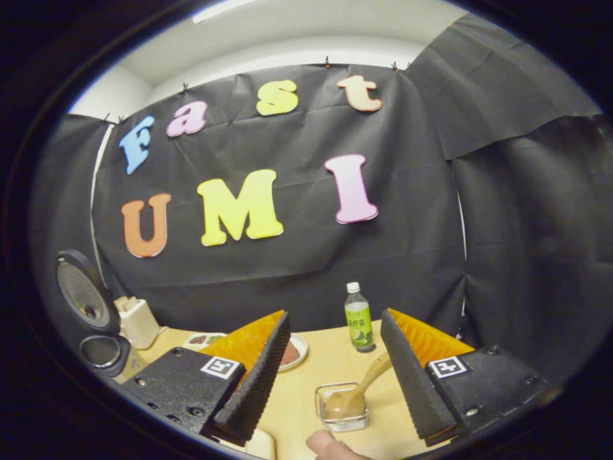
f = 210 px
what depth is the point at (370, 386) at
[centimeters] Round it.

29cm

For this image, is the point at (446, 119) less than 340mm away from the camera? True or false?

False

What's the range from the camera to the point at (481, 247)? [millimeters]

598mm

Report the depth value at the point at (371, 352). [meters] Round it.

0.43m

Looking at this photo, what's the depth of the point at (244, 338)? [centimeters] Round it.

10cm

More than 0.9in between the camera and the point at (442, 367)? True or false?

True

